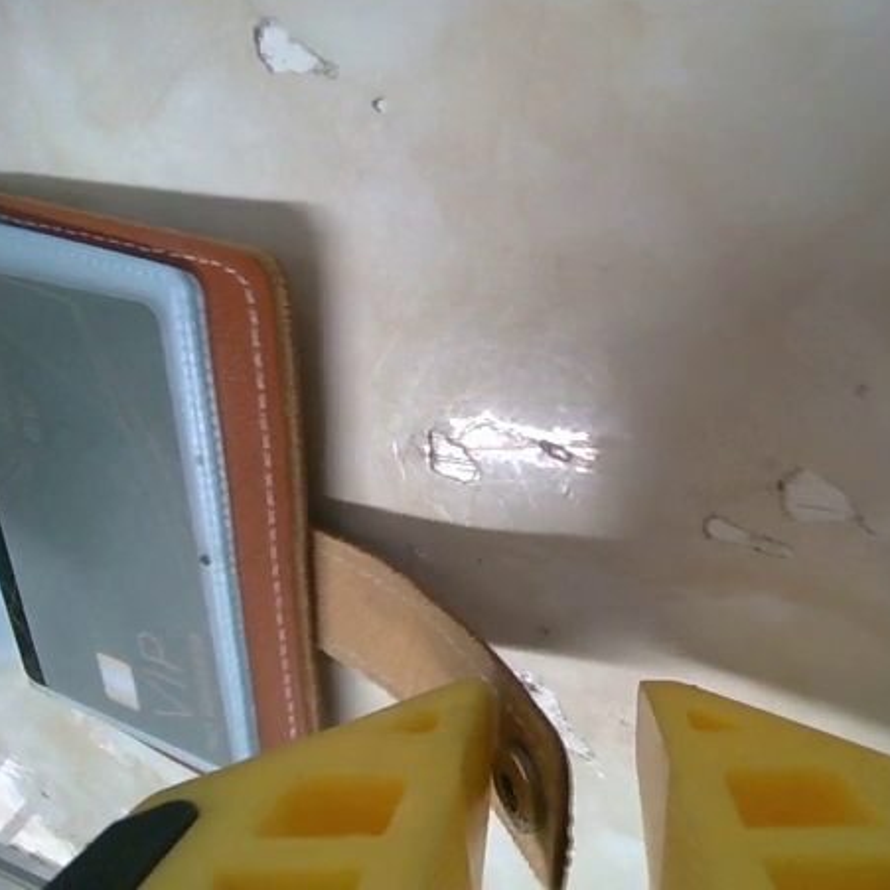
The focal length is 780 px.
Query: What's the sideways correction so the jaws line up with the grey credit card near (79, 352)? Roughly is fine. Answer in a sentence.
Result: Seen from the wrist camera, the grey credit card near (79, 352) is offset from the fingertips by 7 cm to the left.
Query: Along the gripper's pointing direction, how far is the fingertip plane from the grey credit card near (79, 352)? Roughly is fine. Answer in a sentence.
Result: Along where the gripper points, the separation between its tips and the grey credit card near (79, 352) is 4 cm.
